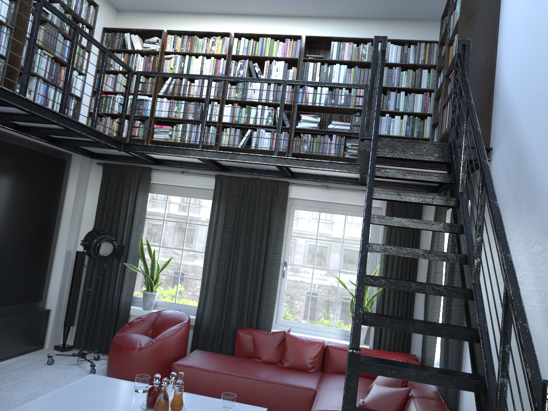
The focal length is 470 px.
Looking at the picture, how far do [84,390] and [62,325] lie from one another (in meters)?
2.44

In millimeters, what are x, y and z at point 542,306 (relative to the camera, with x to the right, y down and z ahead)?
(1259, 561, 2220)

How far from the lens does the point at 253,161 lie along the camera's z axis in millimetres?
4942

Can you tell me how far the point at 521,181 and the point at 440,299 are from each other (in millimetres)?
2329

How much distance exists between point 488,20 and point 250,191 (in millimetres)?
3171

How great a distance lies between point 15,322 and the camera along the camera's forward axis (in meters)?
5.27

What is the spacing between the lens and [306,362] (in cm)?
490

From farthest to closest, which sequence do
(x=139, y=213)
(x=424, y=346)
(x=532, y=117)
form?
(x=139, y=213), (x=424, y=346), (x=532, y=117)

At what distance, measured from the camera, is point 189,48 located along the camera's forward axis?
237 inches

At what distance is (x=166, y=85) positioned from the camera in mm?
5996

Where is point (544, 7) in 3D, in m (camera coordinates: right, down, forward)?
(1.50, -1.00, 2.64)

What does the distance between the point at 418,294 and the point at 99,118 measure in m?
4.48

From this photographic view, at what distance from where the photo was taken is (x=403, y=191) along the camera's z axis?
18.2 ft

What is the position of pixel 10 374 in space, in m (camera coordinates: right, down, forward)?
(-2.64, 1.89, 4.76)

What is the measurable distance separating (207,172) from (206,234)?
79cm

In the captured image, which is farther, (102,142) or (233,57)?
(233,57)

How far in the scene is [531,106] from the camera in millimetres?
2680

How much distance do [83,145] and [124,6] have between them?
2.27 meters

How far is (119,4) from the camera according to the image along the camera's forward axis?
250 inches

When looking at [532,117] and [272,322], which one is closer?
[532,117]

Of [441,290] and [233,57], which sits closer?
[441,290]

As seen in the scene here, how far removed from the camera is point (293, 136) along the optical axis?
5.58m

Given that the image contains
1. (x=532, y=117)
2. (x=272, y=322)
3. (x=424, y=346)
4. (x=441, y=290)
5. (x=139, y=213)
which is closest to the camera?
(x=441, y=290)
